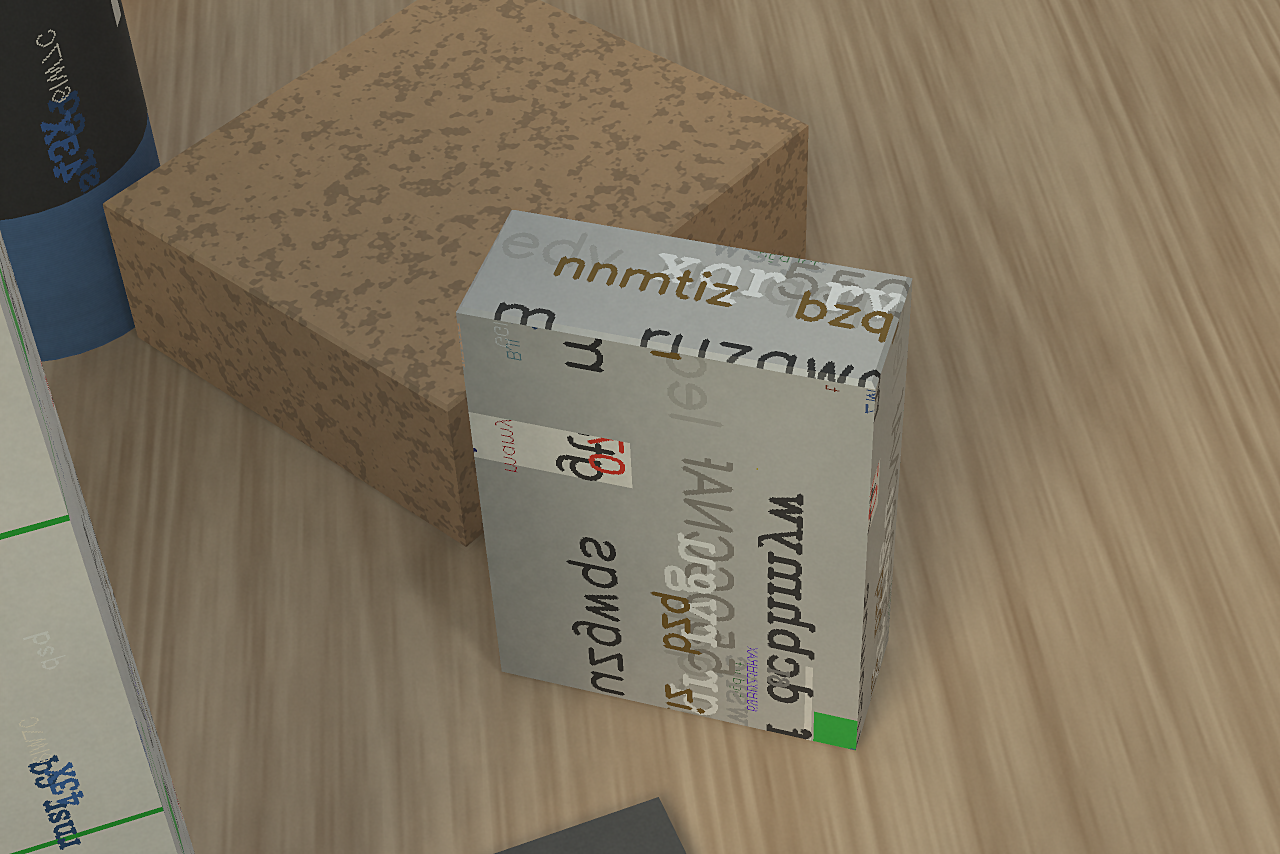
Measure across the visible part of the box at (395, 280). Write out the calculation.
Actual span ≈ 11.9 cm
Endpoints: (248, 406), (660, 56)
Apparent span = √((660 - 248)² + (406 - 56)²) = 541 px
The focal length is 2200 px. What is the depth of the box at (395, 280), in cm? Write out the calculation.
Distance = focal length · actual span / apparent span = 2200 · 11.9 / 541 = 48.4 cm
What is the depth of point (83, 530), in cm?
27.2
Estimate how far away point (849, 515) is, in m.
0.357
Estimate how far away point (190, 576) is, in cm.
43.7
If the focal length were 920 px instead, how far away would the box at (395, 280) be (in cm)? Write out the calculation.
Distance = focal length · actual span / apparent span = 920 · 11.9 / 541 = 20.2 cm
